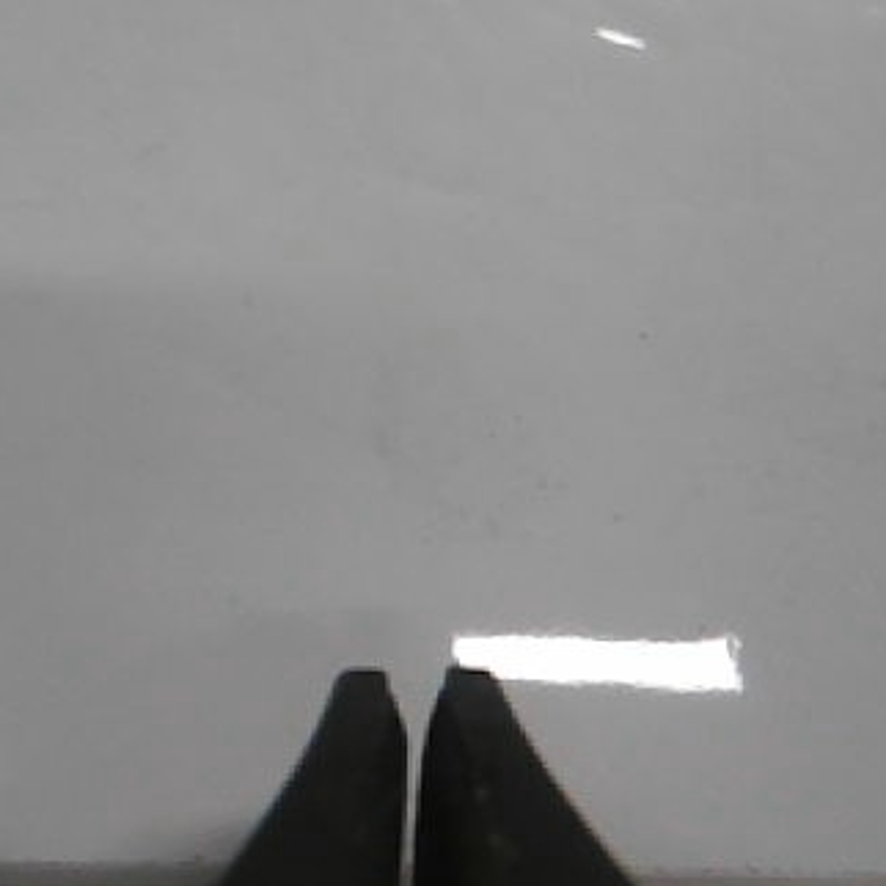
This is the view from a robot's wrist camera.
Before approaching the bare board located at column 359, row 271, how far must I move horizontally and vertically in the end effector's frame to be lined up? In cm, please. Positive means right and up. -0.6, 2.7
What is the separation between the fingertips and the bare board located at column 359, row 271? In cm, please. 6.8
